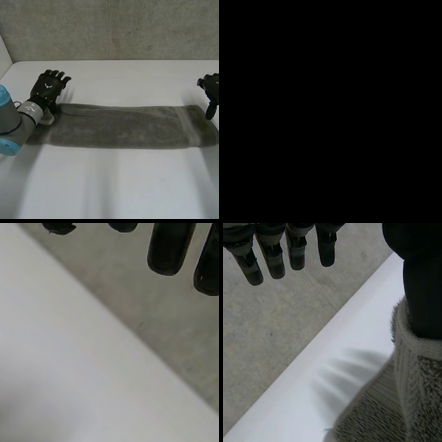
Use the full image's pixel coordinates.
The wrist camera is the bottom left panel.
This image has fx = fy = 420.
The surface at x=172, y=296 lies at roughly 0.603 meters from the camera.
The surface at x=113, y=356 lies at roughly 0.525 meters from the camera.
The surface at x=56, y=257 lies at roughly 0.620 meters from the camera.
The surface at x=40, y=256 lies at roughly 0.591 meters from the camera.
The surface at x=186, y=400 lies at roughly 0.584 meters from the camera.
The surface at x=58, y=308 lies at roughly 0.516 meters from the camera.
